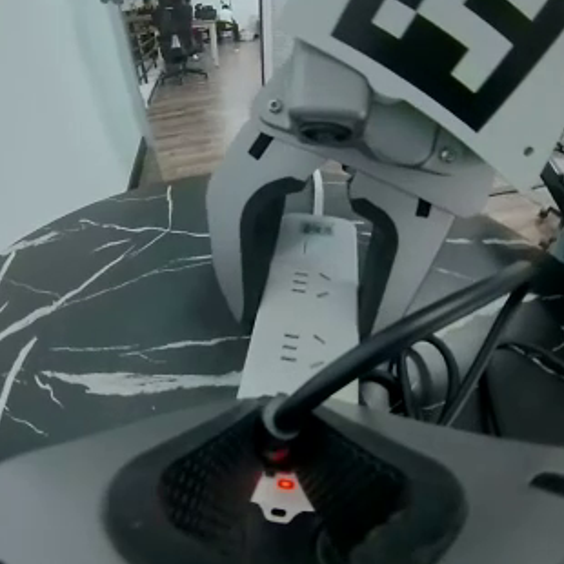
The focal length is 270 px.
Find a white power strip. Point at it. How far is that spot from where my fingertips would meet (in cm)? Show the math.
Where the fingertips would meet: pixel (287, 394), depth ≈ 11.0 cm
White power strip: pixel (308, 313), depth ≈ 14.3 cm
Ahead = object depth − fingertip depth = 14.3 − 11.0 = 3.3 cm
Right of the fingertips ≈ 1.3 cm
Down from the fingertips ≈ -2.9 cm
Total distance = √(ahead² + right² + down²) = √(3.3² + 1.3² + (-2.9)²) = 4.6 cm
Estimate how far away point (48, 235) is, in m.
0.237
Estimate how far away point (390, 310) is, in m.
0.127
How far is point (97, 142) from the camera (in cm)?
100.3
